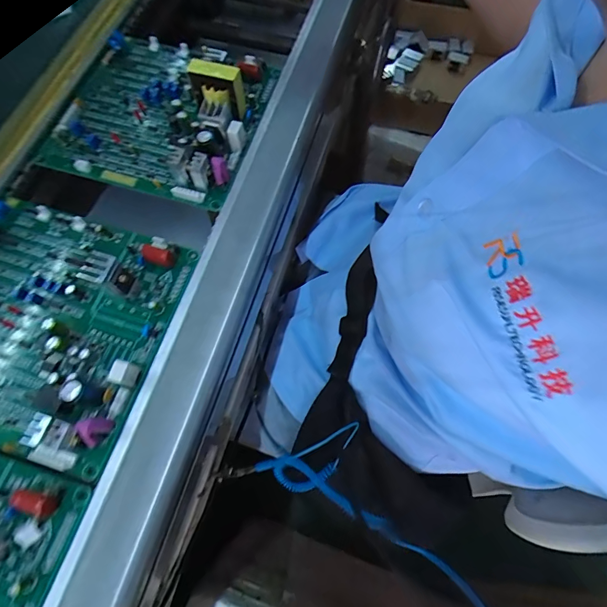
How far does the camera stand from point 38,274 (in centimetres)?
29.3

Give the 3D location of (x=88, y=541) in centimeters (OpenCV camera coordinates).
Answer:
(-13.0, 14.3, 22.3)

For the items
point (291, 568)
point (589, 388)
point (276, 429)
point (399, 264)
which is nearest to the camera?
point (589, 388)

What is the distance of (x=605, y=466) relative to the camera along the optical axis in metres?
0.154

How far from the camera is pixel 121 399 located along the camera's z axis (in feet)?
0.843

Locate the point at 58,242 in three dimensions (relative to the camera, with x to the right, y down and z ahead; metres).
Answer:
(-0.202, -0.050, 0.306)

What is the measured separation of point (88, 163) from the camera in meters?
0.333

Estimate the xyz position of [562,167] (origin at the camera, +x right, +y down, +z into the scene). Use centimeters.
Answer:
(11.8, -6.2, 16.9)

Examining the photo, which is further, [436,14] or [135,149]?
[436,14]

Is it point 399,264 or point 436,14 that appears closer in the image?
point 399,264

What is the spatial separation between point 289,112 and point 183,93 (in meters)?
0.106

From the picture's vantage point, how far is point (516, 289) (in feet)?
0.580

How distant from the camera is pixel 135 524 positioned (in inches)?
9.25

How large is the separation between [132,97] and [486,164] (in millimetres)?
343

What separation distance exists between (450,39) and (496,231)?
72.2cm

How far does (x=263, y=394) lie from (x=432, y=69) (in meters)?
0.706

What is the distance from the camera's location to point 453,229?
8.61 inches

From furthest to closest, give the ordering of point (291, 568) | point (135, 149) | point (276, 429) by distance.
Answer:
point (291, 568) → point (276, 429) → point (135, 149)

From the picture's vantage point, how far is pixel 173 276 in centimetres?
29.6

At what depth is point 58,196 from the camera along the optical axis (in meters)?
0.391

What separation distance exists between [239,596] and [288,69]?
0.587 meters

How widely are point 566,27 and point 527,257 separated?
10.7 cm

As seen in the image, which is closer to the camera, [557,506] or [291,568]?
[557,506]
